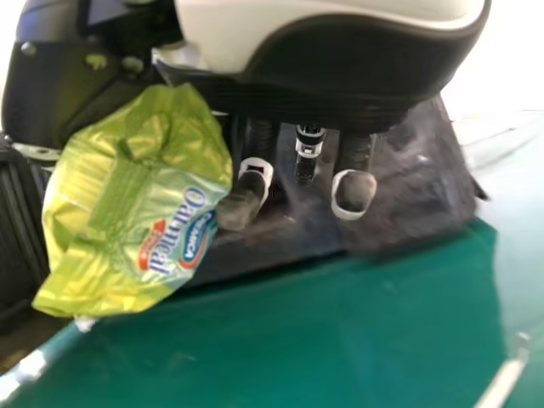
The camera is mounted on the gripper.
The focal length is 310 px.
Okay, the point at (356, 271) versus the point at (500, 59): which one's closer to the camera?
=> point at (356, 271)
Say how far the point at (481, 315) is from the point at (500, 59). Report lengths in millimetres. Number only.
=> 775
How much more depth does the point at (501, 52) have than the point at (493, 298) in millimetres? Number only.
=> 499
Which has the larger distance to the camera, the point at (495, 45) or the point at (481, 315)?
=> point at (495, 45)
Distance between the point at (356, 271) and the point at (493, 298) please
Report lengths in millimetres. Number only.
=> 109
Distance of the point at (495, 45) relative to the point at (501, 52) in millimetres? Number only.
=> 23
